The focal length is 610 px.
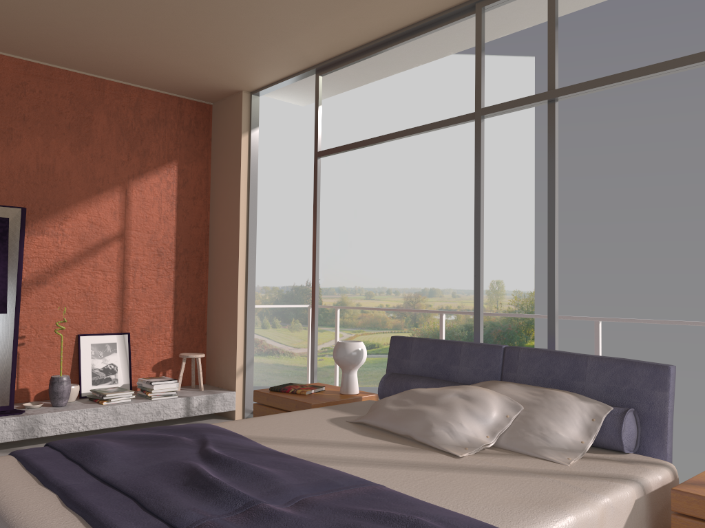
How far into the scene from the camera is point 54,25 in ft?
14.7

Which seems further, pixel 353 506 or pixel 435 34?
pixel 435 34

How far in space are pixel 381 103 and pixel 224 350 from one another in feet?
61.4

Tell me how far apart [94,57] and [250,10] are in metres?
1.70

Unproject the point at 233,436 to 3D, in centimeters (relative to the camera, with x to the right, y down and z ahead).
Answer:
(-53, 76, 269)

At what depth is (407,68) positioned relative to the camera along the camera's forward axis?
5.26 m

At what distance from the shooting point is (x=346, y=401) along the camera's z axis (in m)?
3.81

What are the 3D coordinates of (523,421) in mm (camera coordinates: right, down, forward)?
(744, 687, 2655)

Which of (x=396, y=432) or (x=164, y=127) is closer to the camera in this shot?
(x=396, y=432)

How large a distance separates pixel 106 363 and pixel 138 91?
100 inches

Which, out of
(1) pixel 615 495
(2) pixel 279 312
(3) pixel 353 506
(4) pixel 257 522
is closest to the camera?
(4) pixel 257 522

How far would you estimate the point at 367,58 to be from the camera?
15.9ft

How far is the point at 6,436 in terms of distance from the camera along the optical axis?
4464 millimetres

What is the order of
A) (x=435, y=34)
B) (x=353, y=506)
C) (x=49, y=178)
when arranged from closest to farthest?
(x=353, y=506)
(x=435, y=34)
(x=49, y=178)

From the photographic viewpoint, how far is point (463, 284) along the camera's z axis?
905 inches

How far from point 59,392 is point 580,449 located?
4.05 meters

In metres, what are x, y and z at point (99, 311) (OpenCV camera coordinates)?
(-2.28, 0.42, 5.50)

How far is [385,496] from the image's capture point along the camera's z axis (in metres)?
1.94

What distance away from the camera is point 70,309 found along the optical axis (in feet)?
17.5

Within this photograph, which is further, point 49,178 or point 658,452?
point 49,178

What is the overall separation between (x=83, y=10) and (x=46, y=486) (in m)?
3.44

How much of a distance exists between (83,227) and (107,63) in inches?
56.8

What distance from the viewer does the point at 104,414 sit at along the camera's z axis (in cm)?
494
